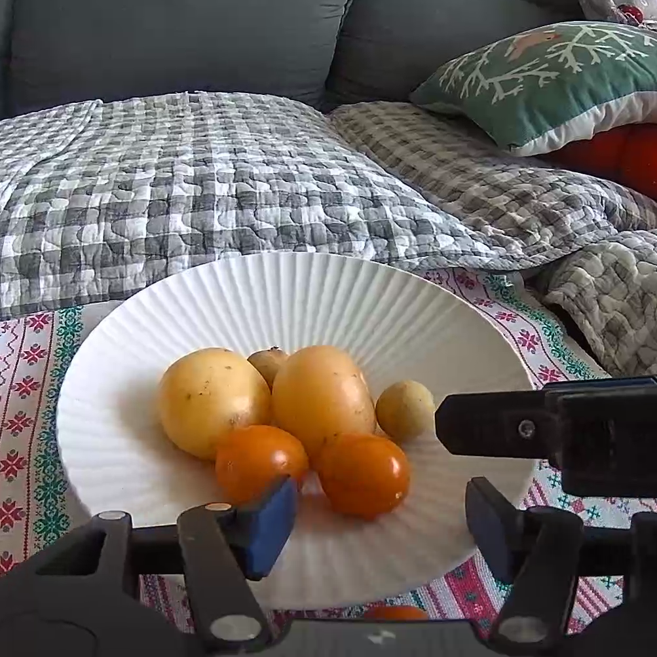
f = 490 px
Which half of the photo should I crop off to remove the part of the ribbed white plate near (428, 299), right or left?
Answer: right
Suppose a fan blew on the ribbed white plate near (428, 299) from the side that faces away from the centre of the picture. Which way would it get pushed, right or left?
Answer: left
